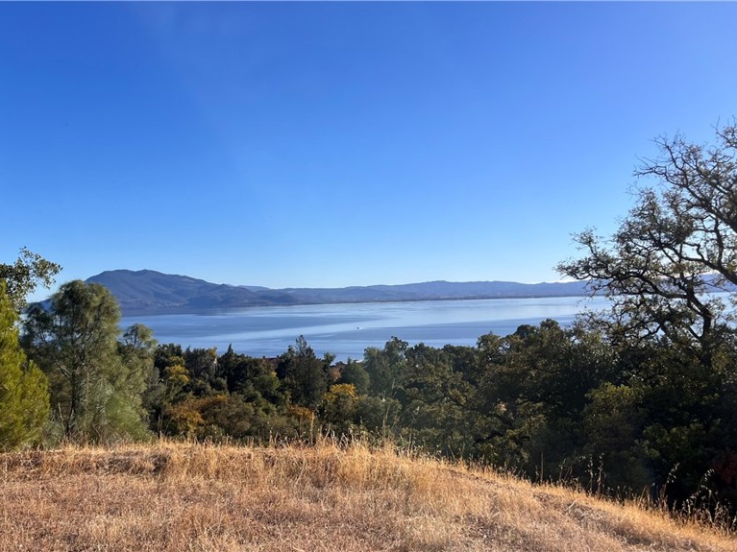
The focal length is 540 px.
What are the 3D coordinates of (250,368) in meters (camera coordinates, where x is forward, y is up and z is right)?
(43.92, -7.53, -9.65)

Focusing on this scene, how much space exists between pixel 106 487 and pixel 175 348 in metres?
47.7

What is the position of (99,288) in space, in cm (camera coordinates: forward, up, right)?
(1785, -42, -897)

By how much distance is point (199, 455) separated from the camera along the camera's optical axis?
18.9 feet

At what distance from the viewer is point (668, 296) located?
42.8 ft

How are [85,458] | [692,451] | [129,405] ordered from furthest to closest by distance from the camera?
1. [129,405]
2. [692,451]
3. [85,458]

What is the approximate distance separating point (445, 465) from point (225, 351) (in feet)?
157

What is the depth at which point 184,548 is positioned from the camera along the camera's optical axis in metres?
3.39

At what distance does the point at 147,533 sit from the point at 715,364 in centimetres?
1165

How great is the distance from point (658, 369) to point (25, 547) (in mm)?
12703

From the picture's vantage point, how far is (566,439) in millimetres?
12124

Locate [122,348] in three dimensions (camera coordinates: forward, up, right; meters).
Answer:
(20.28, -2.76, -9.31)

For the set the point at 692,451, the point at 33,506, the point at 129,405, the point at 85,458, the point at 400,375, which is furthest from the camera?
the point at 400,375

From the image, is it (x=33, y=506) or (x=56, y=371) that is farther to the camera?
(x=56, y=371)

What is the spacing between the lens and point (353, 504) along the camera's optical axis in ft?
14.7

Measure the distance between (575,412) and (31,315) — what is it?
1675cm

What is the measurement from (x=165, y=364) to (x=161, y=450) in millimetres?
41582

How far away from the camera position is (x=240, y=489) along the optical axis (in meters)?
4.85

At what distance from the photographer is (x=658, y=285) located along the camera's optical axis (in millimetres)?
13308

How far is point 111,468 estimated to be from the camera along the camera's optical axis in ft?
18.2

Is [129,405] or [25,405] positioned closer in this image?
[25,405]

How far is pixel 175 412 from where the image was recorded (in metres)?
28.4

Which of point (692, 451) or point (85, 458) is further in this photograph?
point (692, 451)
